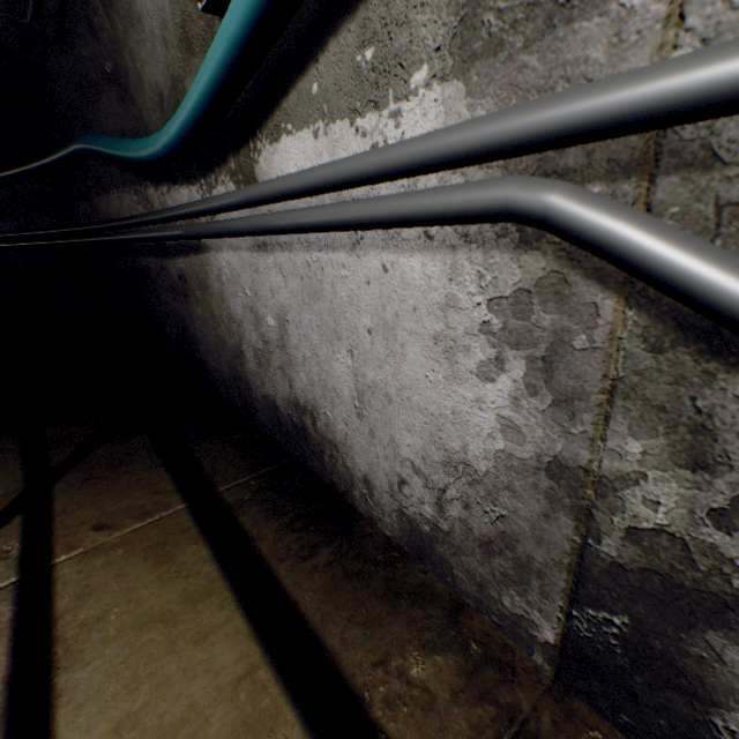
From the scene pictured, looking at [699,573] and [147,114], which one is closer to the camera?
[699,573]

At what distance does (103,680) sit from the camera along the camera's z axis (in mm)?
914

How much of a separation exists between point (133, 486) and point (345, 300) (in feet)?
4.32

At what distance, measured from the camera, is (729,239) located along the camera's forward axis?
18.2 inches

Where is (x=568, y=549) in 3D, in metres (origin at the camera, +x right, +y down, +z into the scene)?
(0.41, 0.37, 0.76)

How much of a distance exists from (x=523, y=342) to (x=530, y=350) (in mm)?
20

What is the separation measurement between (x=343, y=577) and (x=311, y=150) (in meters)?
1.29

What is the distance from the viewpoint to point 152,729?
2.68 feet

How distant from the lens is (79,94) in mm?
2314

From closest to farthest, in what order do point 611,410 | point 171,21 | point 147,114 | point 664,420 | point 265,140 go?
point 664,420, point 611,410, point 265,140, point 171,21, point 147,114

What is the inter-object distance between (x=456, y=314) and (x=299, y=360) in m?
0.84

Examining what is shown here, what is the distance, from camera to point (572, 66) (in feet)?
1.76

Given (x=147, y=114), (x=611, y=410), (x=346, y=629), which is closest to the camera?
(x=611, y=410)

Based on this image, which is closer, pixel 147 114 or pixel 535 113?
pixel 535 113

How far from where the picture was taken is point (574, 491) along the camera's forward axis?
0.72 meters

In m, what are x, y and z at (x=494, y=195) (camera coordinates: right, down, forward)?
(0.20, -0.27, 0.58)

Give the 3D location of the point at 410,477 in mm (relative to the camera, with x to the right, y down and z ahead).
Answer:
(124, 328, 1121)

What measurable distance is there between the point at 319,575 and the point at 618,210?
47.3 inches

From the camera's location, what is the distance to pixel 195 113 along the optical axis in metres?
1.24

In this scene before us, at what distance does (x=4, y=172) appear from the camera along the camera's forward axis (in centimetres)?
312

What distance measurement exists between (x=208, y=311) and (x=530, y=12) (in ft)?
6.51

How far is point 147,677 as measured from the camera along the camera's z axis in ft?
3.01

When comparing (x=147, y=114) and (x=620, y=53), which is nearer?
(x=620, y=53)
